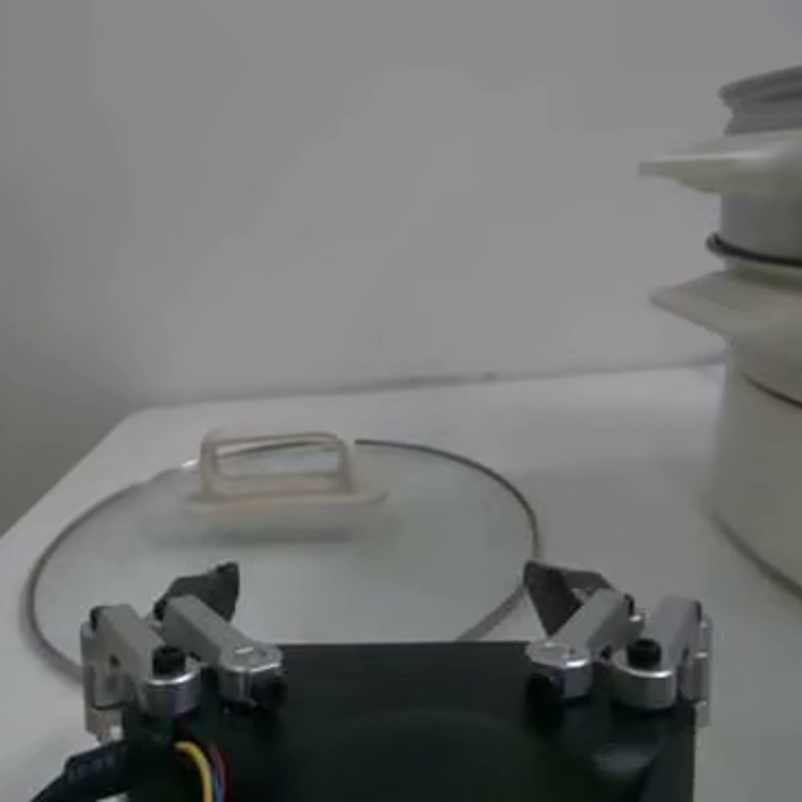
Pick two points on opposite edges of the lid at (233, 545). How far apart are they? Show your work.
True size ≈ 29.3 cm
Opposite edges: (40, 560), (534, 523)
Size in the image = √((534 - 40)² + (560 - 523)²) = 495 px
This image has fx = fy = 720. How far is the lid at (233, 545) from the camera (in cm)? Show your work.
Distance from the camera = focal length · true size / size in the image = 720 · 29.3 / 495 = 42.6 cm
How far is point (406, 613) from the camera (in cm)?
34.1
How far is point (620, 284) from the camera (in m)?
0.651
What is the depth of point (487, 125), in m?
0.615
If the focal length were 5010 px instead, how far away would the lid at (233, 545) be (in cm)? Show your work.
Distance from the camera = focal length · true size / size in the image = 5010 · 29.3 / 495 = 296.6 cm
